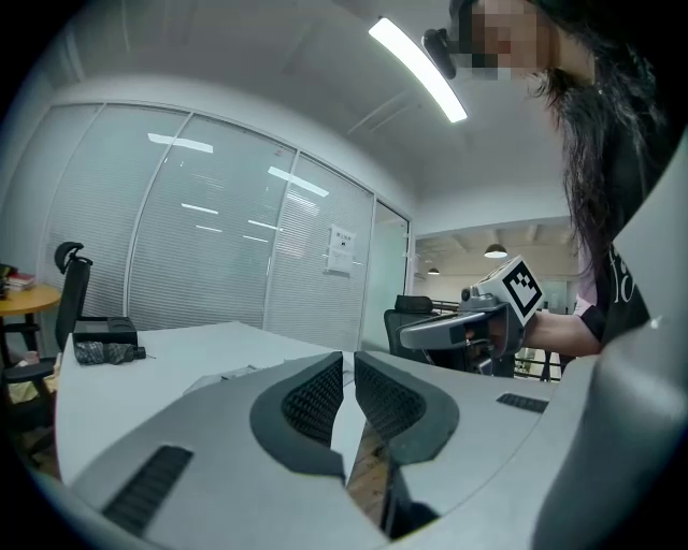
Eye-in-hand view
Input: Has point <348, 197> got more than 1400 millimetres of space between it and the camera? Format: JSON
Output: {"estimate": true}
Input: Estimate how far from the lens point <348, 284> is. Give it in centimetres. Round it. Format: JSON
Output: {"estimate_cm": 178}
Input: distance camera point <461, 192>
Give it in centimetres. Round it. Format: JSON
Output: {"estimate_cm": 207}
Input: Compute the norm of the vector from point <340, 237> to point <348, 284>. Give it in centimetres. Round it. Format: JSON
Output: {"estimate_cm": 51}
